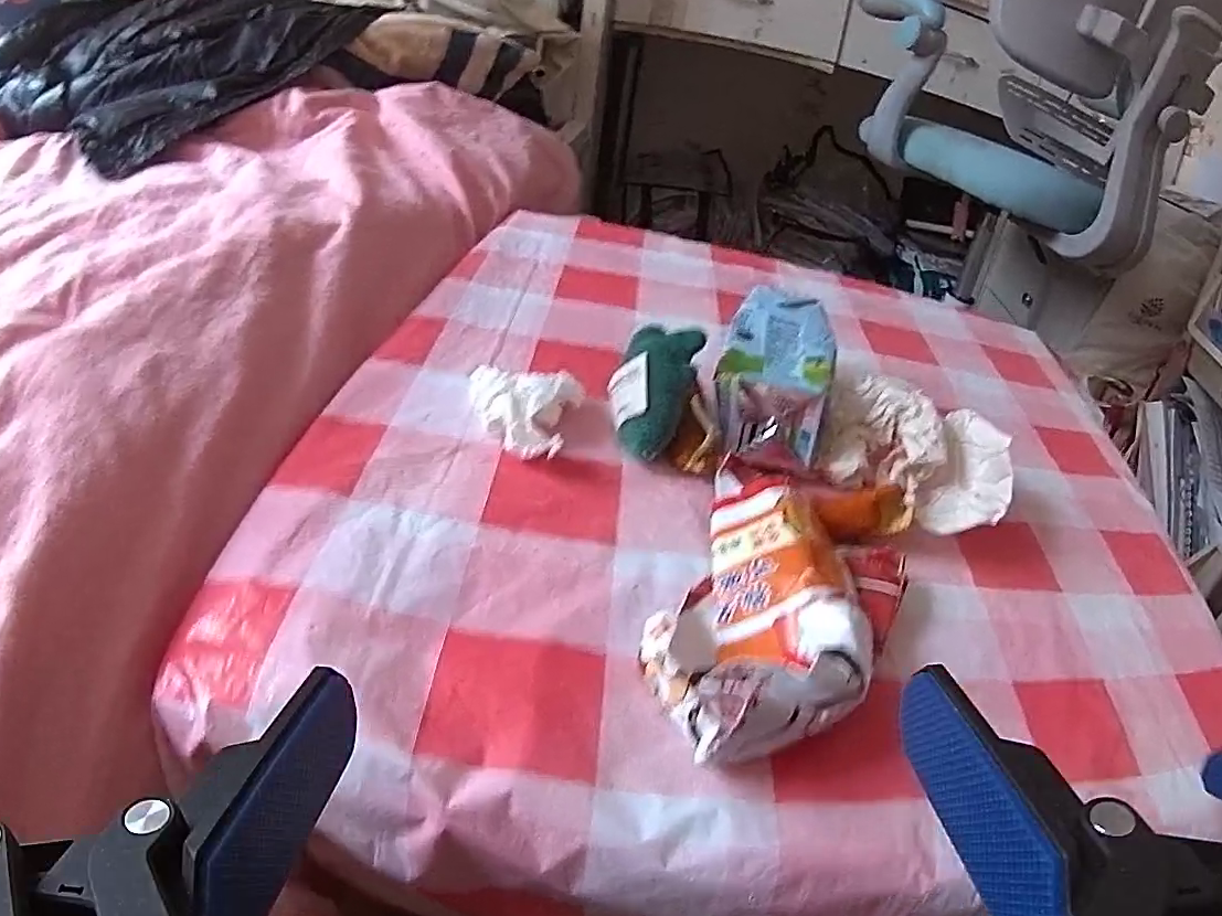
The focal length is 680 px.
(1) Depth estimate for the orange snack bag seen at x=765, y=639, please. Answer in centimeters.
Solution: I'd say 23 cm.
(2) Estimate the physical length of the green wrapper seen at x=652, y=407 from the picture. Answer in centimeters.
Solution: Roughly 7 cm at its longest.
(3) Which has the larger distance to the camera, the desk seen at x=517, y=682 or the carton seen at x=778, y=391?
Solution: That's the carton.
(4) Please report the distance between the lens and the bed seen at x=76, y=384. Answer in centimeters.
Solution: The depth is 22 cm.
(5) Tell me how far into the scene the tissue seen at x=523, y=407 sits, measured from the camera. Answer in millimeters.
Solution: Around 314 mm.
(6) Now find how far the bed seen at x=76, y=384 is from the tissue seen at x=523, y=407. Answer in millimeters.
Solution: Close to 213 mm.
